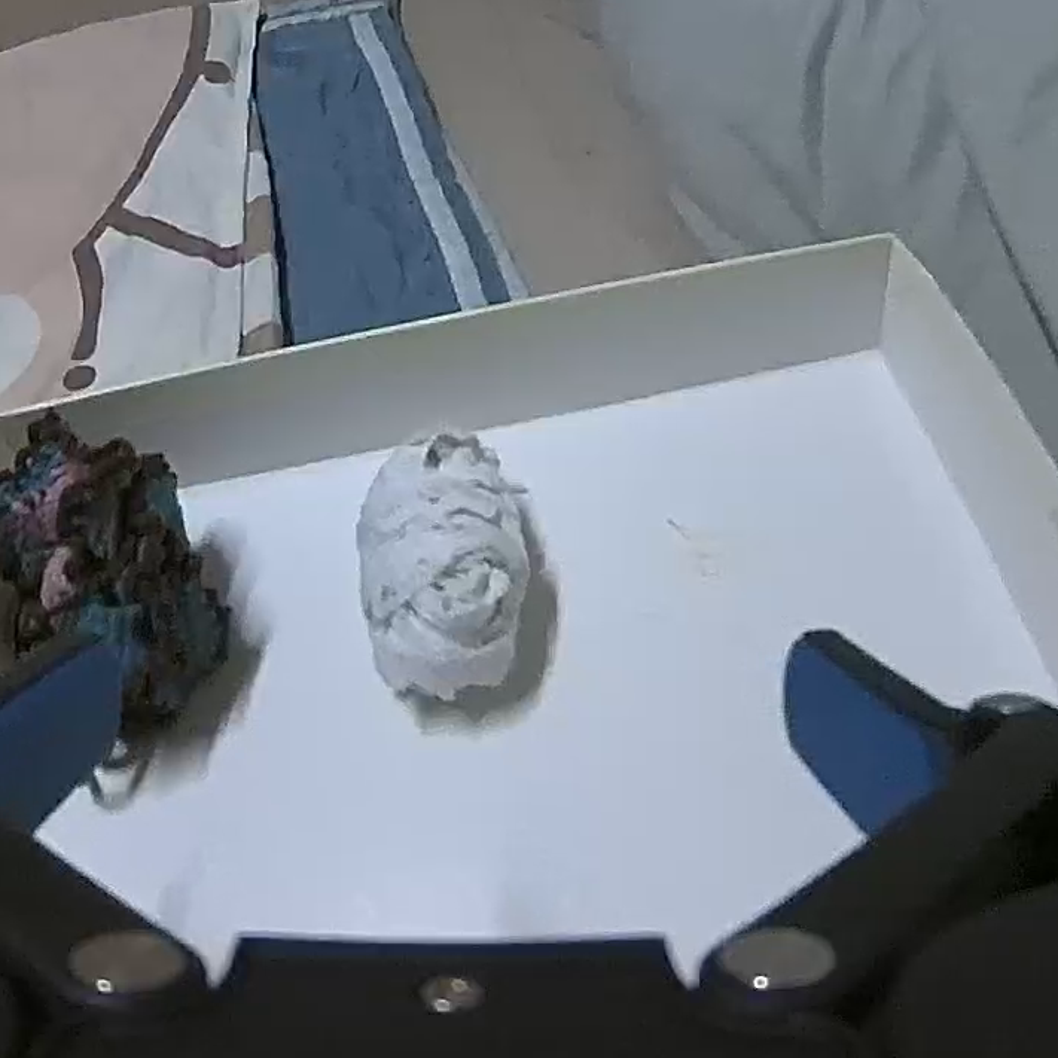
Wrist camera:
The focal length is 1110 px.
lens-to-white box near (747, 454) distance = 35.5 cm
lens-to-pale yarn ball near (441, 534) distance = 29.6 cm
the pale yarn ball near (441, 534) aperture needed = 4.7 cm
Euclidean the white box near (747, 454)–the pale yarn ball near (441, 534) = 11.7 cm
